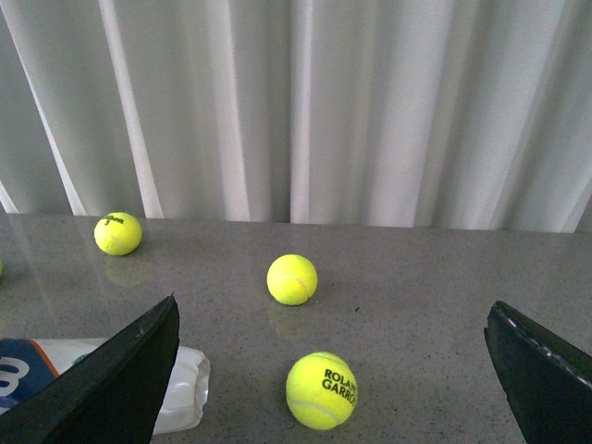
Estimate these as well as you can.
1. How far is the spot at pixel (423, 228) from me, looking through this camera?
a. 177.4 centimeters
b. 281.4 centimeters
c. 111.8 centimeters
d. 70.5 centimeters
d
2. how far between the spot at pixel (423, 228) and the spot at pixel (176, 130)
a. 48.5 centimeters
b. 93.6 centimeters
a
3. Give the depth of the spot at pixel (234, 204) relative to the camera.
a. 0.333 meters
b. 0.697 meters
b
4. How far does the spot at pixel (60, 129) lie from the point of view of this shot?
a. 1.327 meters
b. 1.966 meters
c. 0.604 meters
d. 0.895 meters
c
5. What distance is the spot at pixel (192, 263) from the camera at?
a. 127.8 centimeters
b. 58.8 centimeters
b
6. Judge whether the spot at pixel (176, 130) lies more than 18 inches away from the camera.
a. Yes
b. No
a
